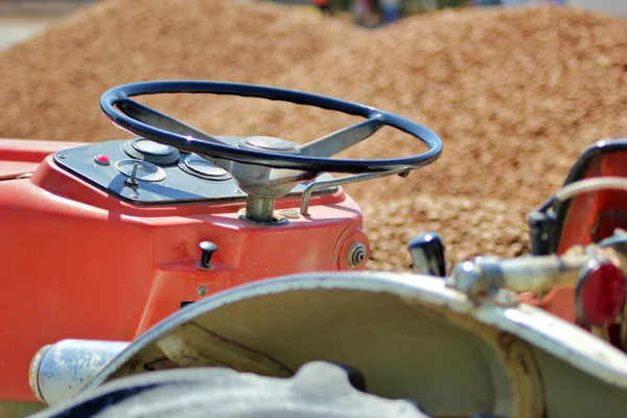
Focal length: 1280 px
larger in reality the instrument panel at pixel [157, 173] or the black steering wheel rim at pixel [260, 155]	black steering wheel rim
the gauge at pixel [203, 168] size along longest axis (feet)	0.2
